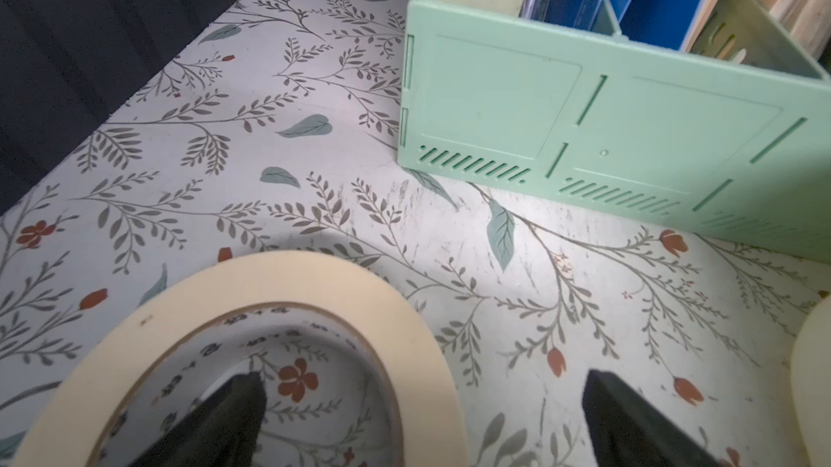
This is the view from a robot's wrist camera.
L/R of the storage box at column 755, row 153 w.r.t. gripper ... right
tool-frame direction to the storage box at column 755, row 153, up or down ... up
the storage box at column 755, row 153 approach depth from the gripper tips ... 7.8 centimetres
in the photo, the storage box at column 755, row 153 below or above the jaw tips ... above
